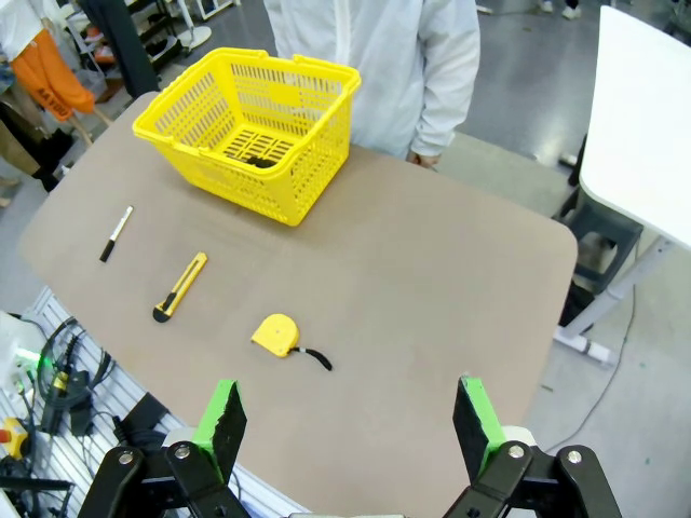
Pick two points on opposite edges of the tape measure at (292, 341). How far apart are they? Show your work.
Physical size ≈ 12.2 cm
Edges: (262, 323), (332, 366)
Size in pixels = √((332 - 262)² + (366 - 323)²) = 82 px
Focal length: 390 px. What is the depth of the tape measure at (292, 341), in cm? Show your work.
Depth = focal length · physical size / size in pixels = 390 · 12.2 / 82 = 58.0 cm
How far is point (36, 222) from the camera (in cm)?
80.4
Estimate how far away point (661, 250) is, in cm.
74.9
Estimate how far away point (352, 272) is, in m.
0.63
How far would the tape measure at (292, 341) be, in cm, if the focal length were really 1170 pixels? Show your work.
Depth = focal length · physical size / size in pixels = 1170 · 12.2 / 82 = 174.1 cm
